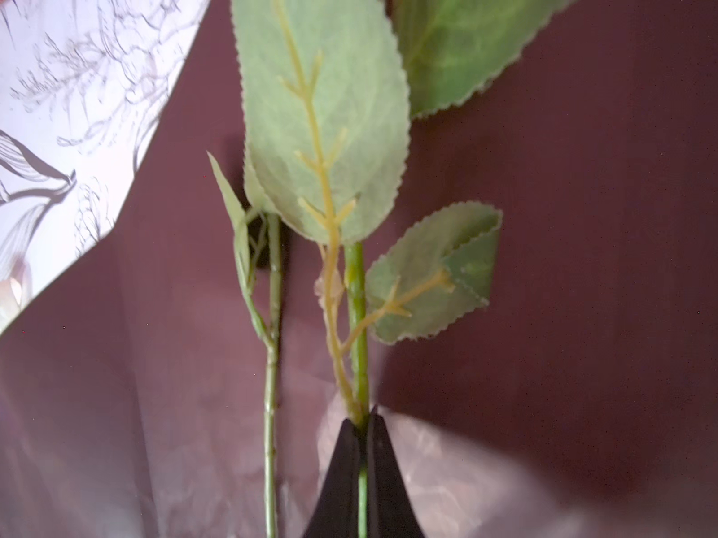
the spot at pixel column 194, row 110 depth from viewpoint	14.3 centimeters.
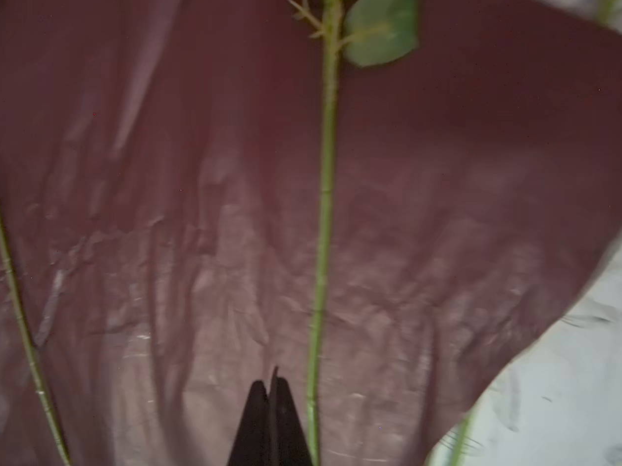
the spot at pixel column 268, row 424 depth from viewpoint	7.7 centimeters.
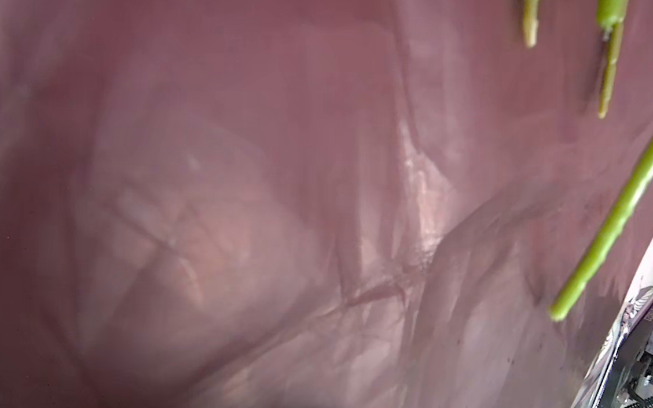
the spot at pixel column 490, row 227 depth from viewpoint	10.1 centimeters.
